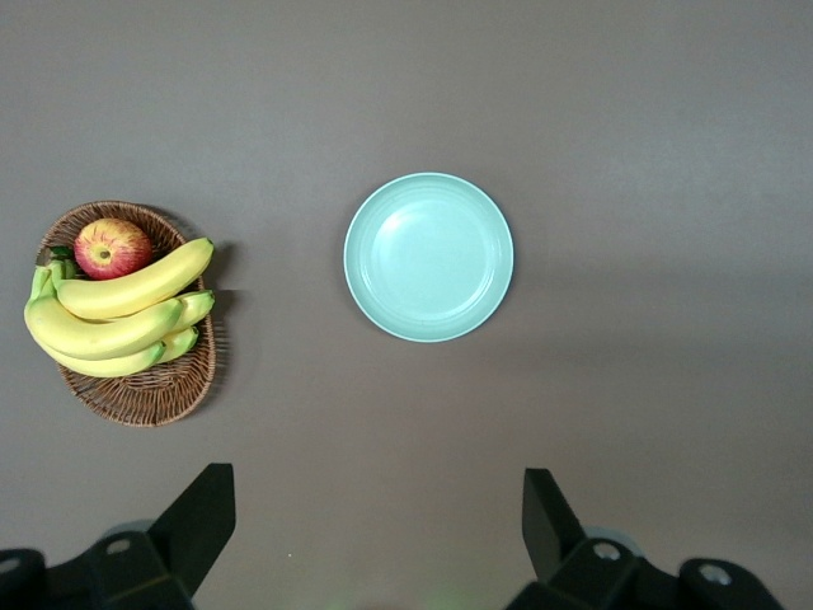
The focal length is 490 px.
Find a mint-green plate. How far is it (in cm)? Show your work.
Position in the image: (427, 244)
Edges: (344, 257), (512, 257)
Size in pixels = 512 - 344 = 168 px
Physical size ≈ 19.8 cm
Depth = focal length * physical size / size in pixels = 490 * 19.8 / 168 = 57.8 cm
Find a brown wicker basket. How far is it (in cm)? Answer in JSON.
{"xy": [156, 397], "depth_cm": 62.6}
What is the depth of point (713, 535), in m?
0.664
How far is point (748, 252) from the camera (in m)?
0.594
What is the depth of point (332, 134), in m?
0.577
